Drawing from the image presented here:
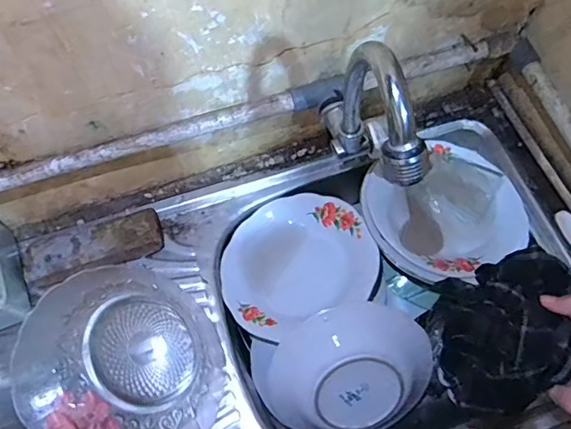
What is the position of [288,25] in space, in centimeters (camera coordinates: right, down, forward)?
(0.4, -19.9, 52.4)

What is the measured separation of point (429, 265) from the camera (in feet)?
2.025

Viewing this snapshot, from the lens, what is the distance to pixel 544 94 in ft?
1.993

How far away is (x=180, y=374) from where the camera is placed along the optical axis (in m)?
0.515

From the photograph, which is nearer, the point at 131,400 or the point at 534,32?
the point at 131,400

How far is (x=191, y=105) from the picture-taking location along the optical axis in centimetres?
57.5

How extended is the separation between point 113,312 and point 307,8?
14.44 inches

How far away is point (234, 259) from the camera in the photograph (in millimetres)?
684

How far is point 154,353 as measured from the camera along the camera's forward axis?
505mm

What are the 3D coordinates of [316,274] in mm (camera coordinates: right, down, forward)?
(42, 80, 662)

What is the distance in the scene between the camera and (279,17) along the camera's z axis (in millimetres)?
509

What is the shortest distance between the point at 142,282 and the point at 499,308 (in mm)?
373

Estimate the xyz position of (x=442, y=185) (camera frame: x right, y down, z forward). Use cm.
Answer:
(22.0, -4.1, 69.4)

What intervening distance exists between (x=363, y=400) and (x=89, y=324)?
0.335m

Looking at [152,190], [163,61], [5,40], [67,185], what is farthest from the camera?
[152,190]

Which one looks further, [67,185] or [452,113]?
[452,113]

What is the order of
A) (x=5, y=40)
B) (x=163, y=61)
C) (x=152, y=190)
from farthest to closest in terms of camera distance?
(x=152, y=190), (x=163, y=61), (x=5, y=40)

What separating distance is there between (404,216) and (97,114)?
0.411m

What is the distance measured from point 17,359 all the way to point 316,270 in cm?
36.1

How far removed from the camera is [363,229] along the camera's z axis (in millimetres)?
651

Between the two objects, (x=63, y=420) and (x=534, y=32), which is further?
(x=534, y=32)

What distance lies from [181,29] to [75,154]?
0.636 ft

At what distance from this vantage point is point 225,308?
648 mm
